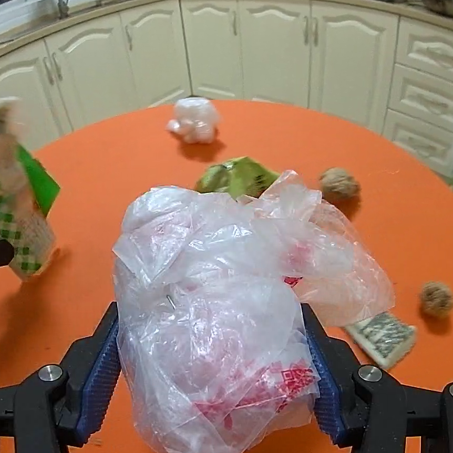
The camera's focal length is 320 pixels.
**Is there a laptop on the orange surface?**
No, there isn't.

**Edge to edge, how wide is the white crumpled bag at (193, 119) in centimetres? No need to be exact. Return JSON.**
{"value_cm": 5}

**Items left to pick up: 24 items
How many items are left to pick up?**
24 items

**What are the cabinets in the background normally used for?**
They are used for storing household items such as dishes and food.

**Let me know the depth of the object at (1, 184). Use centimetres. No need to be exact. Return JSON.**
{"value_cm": 16}

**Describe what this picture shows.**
A gripper holds a crumpled, see-through plastic bag with pink-red markings over an orange surface with a few other small items on it, in front of cream cabinets.

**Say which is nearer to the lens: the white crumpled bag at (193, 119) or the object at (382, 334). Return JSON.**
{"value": "object at (382, 334)"}

